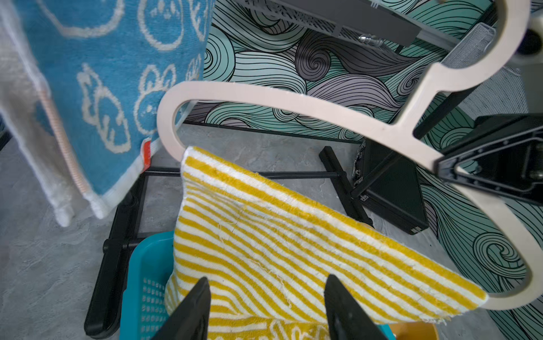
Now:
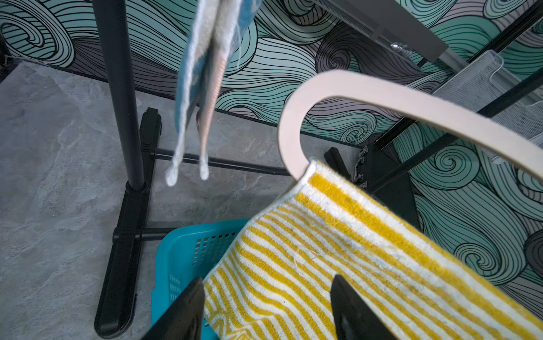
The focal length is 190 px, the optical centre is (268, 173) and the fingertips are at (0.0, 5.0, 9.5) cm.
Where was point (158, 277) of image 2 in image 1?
[130, 280]
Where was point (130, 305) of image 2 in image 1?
[116, 308]
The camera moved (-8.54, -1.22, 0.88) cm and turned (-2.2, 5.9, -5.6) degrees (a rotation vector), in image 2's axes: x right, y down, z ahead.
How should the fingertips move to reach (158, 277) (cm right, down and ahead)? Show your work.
In image 1: (130, 280)
Lens distortion: small
Corrected for the turn = (130, 280) rotated by (2.2, -5.9, 5.6) degrees = (90, 264)
Disparity in x = 90 - 158 = -68 px
Pixels from centre = 90 - 268 = -178 px
Depth = (focal length * move right - pixels from centre * move ahead) / disparity = (190 * (-8.54) - (-178) * 0.88) / (-68) = (-1622.6 - (-156.64)) / (-68) = -1465.96 / (-68) = 21.6 cm
Right of the camera ≈ -12.5 cm
Down from the camera ≈ 11.1 cm
Offset = (right, down, depth) - fingertips = (-12.5, 11.1, 21.6) - (0.0, 5.0, 9.5) = (-12.5, 6.1, 12.1) cm
Between the fingers? no
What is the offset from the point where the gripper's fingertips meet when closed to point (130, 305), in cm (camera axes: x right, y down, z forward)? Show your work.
In image 1: (116, 308)
Lens distortion: small
Corrected for the turn = (116, 308) rotated by (2.2, -5.9, 5.6) degrees = (72, 292)
Disparity in x = 72 - 130 = -58 px
Pixels from centre = 72 - 268 = -196 px
Depth = (focal length * move right - pixels from centre * move ahead) / disparity = (190 * (-8.54) - (-196) * 0.88) / (-58) = (-1622.6 - (-172.48)) / (-58) = -1450.12 / (-58) = 25.0 cm
Right of the camera ≈ -18.1 cm
Down from the camera ≈ 16.2 cm
Offset = (right, down, depth) - fingertips = (-18.1, 16.2, 25.0) - (0.0, 5.0, 9.5) = (-18.1, 11.2, 15.5) cm
Between the fingers? no
